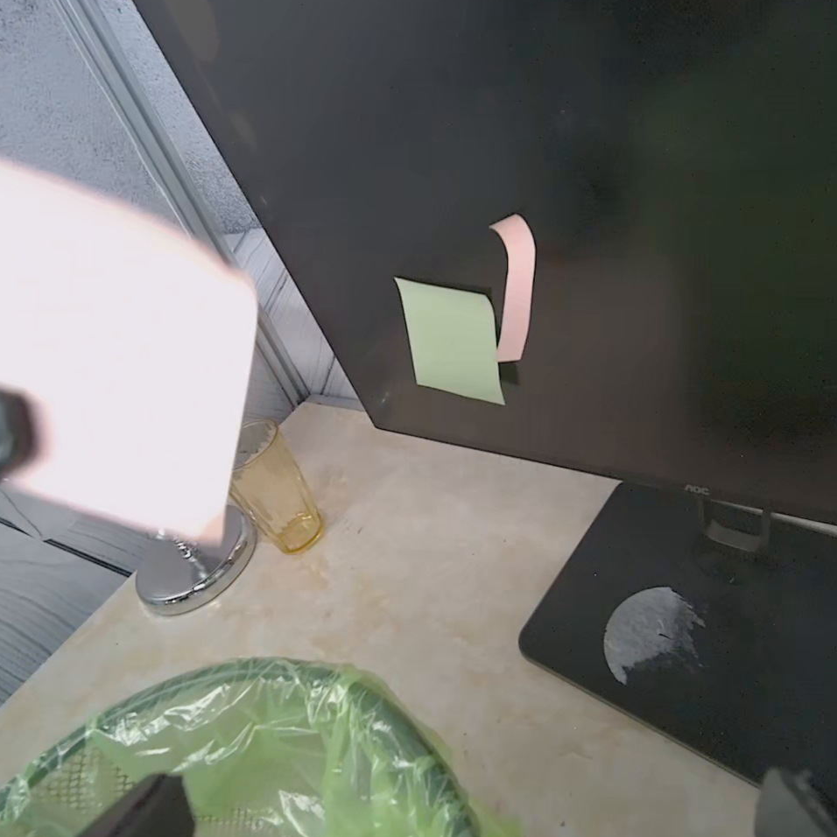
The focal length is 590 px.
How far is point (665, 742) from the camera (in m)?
0.415
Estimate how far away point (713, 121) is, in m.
0.214
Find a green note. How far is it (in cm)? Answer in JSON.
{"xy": [451, 337], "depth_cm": 38.0}
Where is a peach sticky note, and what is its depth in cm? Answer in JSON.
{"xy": [101, 344], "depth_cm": 14.1}
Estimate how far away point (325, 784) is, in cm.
22.8
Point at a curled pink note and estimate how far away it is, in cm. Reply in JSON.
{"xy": [516, 288], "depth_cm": 32.4}
